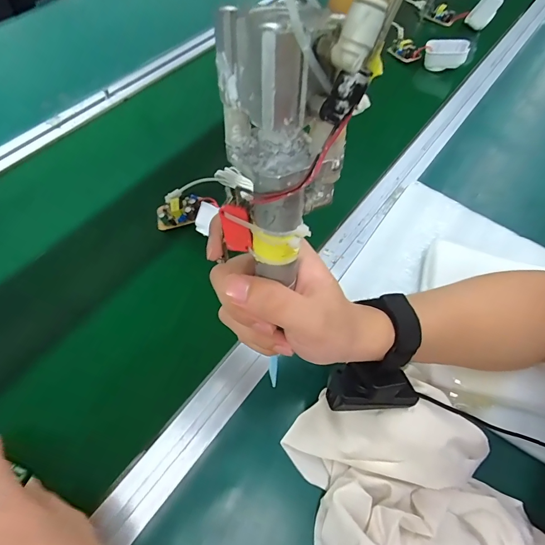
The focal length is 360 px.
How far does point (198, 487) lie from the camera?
0.323 m

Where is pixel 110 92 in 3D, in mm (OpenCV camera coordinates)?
(-261, -291, 580)

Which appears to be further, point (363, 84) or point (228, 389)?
point (228, 389)

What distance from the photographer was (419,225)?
466 millimetres

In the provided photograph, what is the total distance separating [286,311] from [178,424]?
0.717 feet

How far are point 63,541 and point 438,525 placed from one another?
267 millimetres

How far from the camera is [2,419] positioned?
0.328m

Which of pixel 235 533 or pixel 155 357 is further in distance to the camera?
pixel 155 357

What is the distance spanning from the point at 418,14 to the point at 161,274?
0.795 meters

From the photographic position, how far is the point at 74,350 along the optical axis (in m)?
0.375

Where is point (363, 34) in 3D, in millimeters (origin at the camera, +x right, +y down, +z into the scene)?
(26, -67, 100)

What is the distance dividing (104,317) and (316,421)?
24.5 cm

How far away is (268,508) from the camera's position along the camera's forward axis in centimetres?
32.4

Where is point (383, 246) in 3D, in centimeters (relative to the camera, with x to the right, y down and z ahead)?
(13.9, -3.3, 45.2)

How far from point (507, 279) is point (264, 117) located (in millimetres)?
318

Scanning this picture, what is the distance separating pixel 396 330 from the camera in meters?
0.266

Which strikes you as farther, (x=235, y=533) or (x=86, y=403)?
(x=86, y=403)

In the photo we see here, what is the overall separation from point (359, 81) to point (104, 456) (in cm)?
37.3

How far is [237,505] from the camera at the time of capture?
0.322 meters

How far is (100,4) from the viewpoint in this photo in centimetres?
89.3

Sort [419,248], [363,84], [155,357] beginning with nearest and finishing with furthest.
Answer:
[363,84] → [155,357] → [419,248]

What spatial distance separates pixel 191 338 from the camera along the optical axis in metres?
0.420

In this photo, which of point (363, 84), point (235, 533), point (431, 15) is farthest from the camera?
point (431, 15)
